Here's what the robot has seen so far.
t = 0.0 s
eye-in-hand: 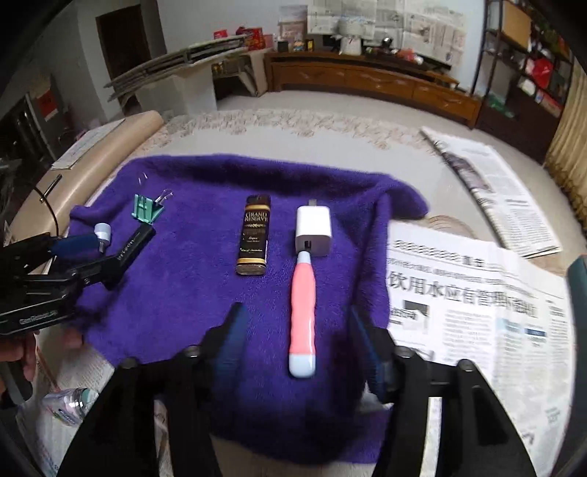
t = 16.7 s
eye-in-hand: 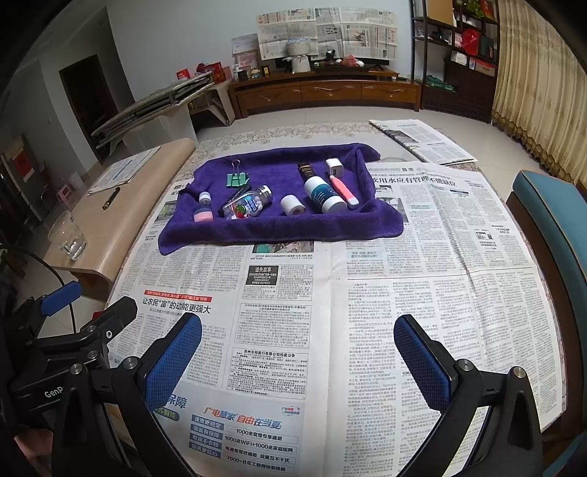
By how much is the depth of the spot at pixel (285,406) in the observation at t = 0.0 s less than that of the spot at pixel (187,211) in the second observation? 25.0 cm
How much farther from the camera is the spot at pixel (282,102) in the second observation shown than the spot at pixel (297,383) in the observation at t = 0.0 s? 168.5 cm
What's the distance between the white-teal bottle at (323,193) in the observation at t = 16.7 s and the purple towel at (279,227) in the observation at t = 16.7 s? 8.2 cm
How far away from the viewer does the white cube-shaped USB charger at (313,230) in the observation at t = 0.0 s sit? 15.8 cm
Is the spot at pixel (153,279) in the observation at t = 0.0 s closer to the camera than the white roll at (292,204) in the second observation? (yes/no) yes
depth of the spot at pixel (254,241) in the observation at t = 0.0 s 17.5 cm
